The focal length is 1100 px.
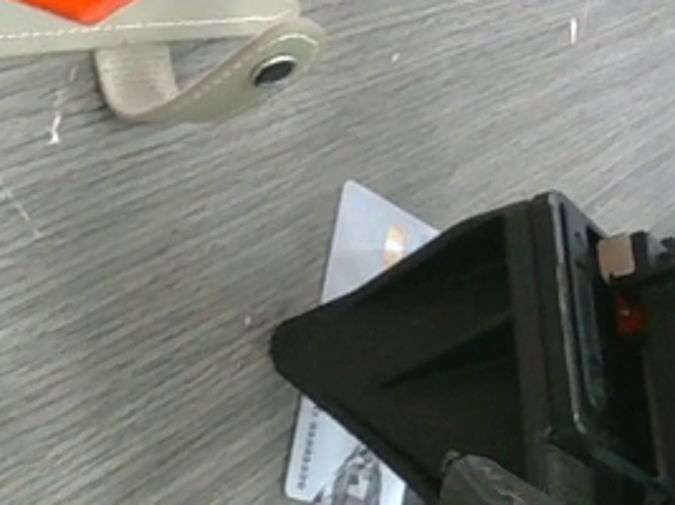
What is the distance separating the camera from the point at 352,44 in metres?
0.30

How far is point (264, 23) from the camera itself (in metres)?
0.26

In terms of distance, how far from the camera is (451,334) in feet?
0.78

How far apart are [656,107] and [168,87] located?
274 millimetres

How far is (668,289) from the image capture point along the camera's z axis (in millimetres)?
218

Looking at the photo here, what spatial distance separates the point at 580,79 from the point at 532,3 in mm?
41

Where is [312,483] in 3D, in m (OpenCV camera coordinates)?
(-0.007, 0.061, 0.286)

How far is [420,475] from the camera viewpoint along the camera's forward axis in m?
0.23

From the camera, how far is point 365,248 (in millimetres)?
302

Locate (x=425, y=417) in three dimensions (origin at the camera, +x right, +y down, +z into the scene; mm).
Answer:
(18, 36, 236)

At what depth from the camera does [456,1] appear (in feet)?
1.10

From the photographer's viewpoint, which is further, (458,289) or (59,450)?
(458,289)

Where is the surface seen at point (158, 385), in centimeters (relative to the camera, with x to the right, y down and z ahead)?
(-4.1, 3.0, 24.1)

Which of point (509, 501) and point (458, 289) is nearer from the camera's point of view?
point (509, 501)

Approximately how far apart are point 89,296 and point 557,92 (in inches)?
8.54

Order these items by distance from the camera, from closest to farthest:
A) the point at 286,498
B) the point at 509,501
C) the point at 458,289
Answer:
the point at 509,501 → the point at 458,289 → the point at 286,498

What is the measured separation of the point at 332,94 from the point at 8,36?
0.346 ft

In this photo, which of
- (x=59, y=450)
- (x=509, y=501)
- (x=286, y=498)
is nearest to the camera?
(x=509, y=501)

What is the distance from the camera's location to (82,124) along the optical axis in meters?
0.22

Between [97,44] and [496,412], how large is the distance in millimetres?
110

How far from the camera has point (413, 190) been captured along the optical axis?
32.1 centimetres

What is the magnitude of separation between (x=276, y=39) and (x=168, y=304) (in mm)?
67
